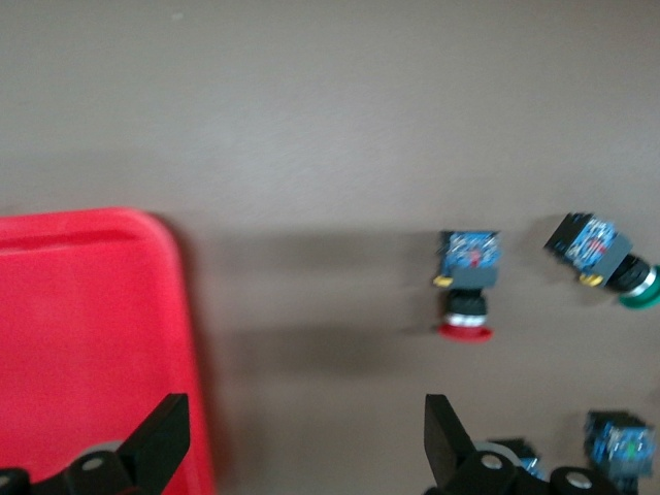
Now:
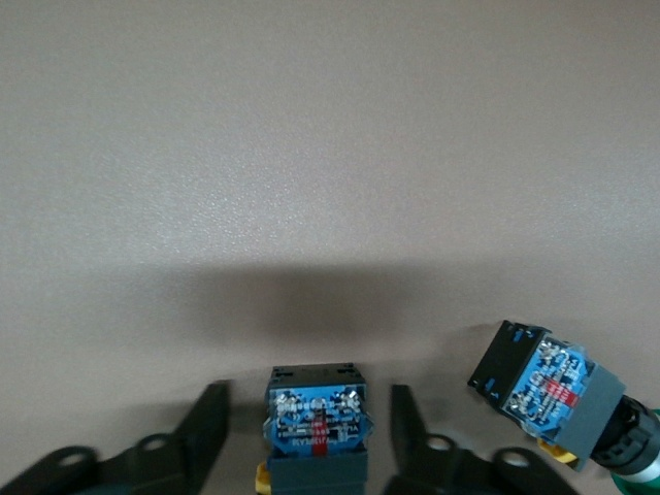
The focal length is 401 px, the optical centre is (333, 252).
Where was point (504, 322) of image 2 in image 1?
[569, 213]
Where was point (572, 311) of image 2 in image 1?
[609, 210]
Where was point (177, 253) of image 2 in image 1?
[395, 166]
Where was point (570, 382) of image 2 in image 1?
[603, 240]
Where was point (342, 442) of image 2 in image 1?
[485, 262]
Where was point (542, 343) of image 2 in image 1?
[590, 222]
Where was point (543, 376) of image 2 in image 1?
[589, 238]
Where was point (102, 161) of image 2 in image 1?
[359, 115]
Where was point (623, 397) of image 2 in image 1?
[630, 252]
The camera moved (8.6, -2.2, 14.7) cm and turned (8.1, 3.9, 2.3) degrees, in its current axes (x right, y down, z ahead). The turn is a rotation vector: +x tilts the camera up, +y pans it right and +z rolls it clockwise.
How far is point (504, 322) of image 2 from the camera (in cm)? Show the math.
Same point in image 1: (569, 213)
Lens distortion: small
Corrected for the turn = (569, 213) rotated by (-8.1, -3.9, -2.3) degrees = (532, 262)
Shift in y = 262 - 322 = -60 px
Pixels from centre = 262 - 252 = 10 px
Depth = (focal length * move down - pixels from centre * move ahead) / shift = (401 * (-2.2) - 10 * 14.7) / (-60) = (-882.2 - 147) / (-60) = -1029.2 / (-60) = 17.2 cm
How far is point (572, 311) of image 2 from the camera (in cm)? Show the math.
Same point in image 1: (609, 210)
Lens distortion: small
Corrected for the turn = (609, 210) rotated by (-8.1, -3.9, -2.3) degrees = (568, 257)
Shift in y = 257 - 311 = -54 px
Pixels from centre = 257 - 252 = 5 px
Depth = (focal length * move down - pixels from centre * move ahead) / shift = (401 * (-2.2) - 5 * 14.7) / (-54) = (-882.2 - 73.5) / (-54) = -955.7 / (-54) = 17.7 cm
